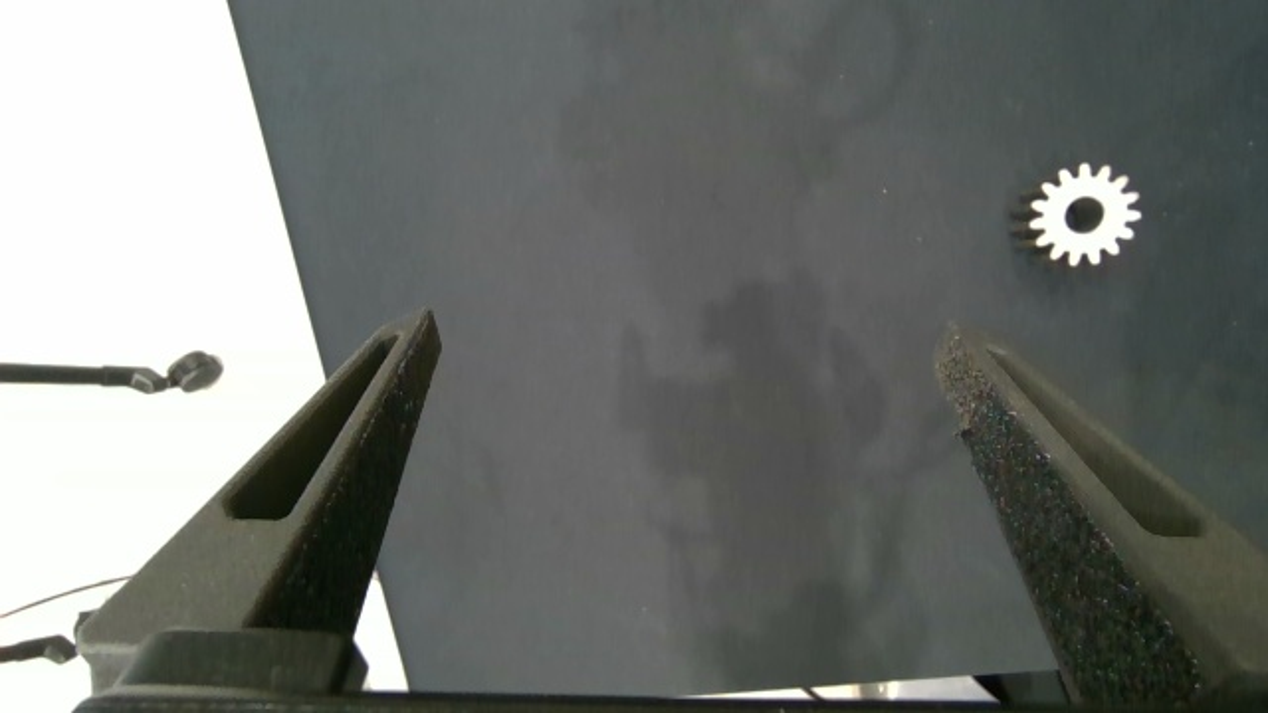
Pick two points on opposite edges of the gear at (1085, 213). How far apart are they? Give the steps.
Actual span ≈ 4.1 cm
Edges: (1061, 257), (1110, 169)
Apparent span = √((1110 − 1061)² + (257 − 169)²) = 101 px
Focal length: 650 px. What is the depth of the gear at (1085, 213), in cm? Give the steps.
Depth = focal length × actual span / apparent span = 650 × 4.1 / 101 = 26.4 cm
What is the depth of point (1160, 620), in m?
0.068
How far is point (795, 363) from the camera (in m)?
0.330
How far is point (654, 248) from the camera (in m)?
0.336
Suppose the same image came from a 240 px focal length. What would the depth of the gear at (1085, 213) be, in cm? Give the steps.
Depth = focal length × actual span / apparent span = 240 × 4.1 / 101 = 9.7 cm
